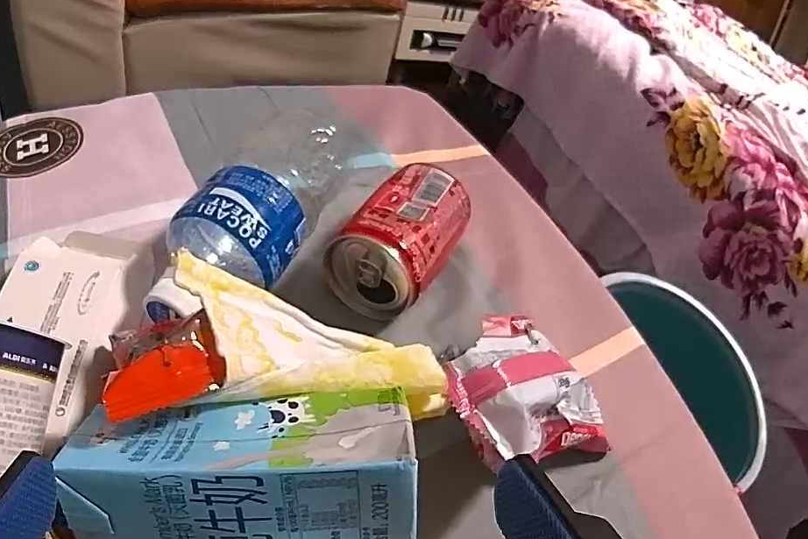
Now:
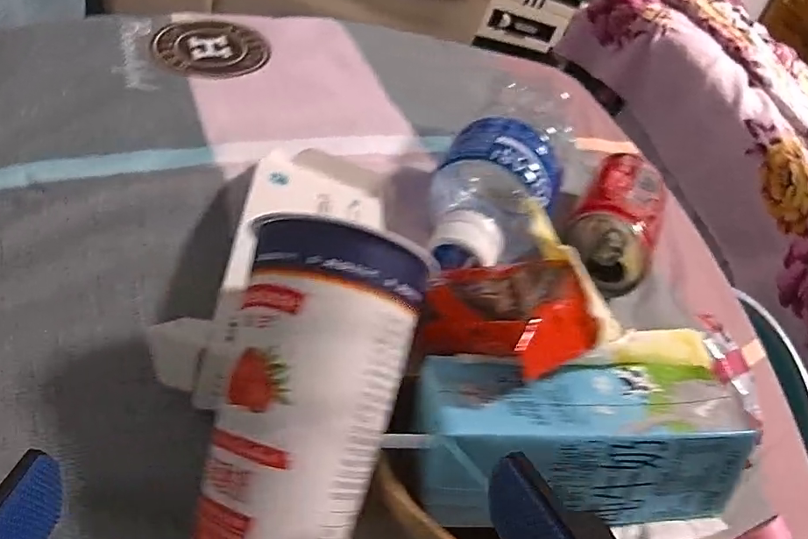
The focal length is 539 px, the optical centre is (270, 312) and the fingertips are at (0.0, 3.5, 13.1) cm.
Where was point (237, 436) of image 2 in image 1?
out of view
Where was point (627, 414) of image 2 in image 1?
[245, 448]
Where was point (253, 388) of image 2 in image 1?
out of view
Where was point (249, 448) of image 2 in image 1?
out of view
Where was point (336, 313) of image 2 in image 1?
out of view
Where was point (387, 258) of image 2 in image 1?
out of view
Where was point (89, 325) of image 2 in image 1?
out of view
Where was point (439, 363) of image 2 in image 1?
[96, 410]
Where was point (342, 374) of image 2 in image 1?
out of view
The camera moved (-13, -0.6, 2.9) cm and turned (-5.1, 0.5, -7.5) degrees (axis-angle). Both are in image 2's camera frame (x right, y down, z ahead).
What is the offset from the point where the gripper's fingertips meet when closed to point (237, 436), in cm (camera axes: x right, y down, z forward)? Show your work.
Same point in image 1: out of view, so can't triangulate
Depth ≈ 13.9 cm
Right of the camera = (x - centre x) × depth / focal length = (237 - 270) × 13.9 / 539 = -0.9 cm
Down from the camera = (y - centre y) × depth / focal length = (436 - 312) × 13.9 / 539 = 3.2 cm
From the fingertips = (right, down, depth) - fingertips = (-0.9, 3.2, 13.9) - (0.0, 3.5, 13.1) = (-0.9, -0.3, 0.8) cm
Between the fingers? maybe
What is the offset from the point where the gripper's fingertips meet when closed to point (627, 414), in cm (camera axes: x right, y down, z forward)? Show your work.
Same point in image 1: (245, 448)
Lens distortion: too large to triangulate
Depth ≈ 14.2 cm
Right of the camera ≈ 11.4 cm
Down from the camera ≈ 3.2 cm
From the fingertips = (right, down, depth) - fingertips = (11.4, 3.2, 14.2) - (0.0, 3.5, 13.1) = (11.4, -0.3, 1.1) cm
Between the fingers? no
